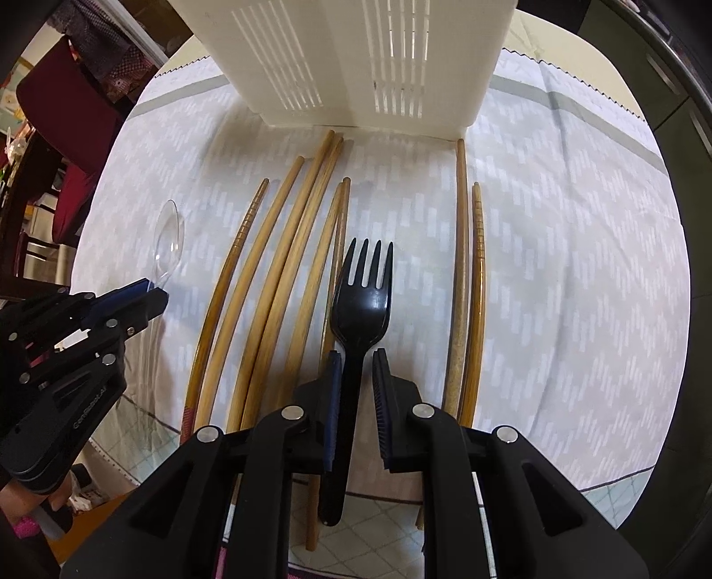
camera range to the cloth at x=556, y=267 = 122 mm
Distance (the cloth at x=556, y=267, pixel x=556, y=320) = 29 mm
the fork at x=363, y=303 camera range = 126 mm
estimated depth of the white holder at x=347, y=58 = 87 mm
